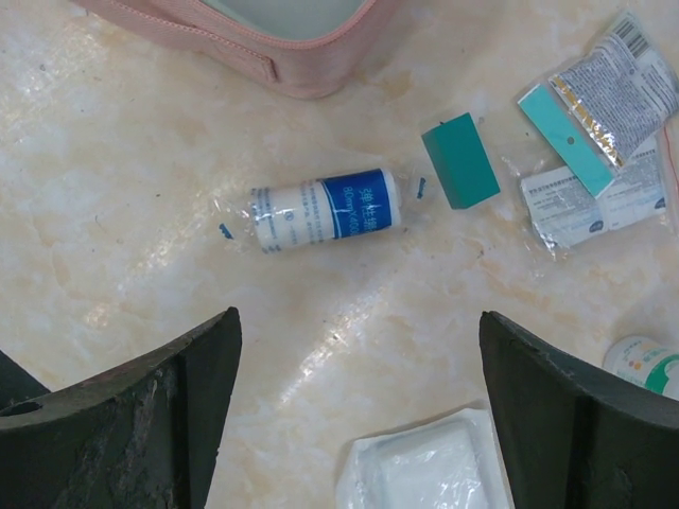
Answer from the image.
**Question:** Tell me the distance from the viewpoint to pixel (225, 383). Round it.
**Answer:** roughly 13 cm

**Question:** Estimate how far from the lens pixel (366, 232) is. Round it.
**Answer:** roughly 26 cm

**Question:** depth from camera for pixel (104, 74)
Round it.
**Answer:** roughly 27 cm

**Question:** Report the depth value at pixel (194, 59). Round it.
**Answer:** roughly 27 cm

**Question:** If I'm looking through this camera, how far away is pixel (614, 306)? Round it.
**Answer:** roughly 30 cm

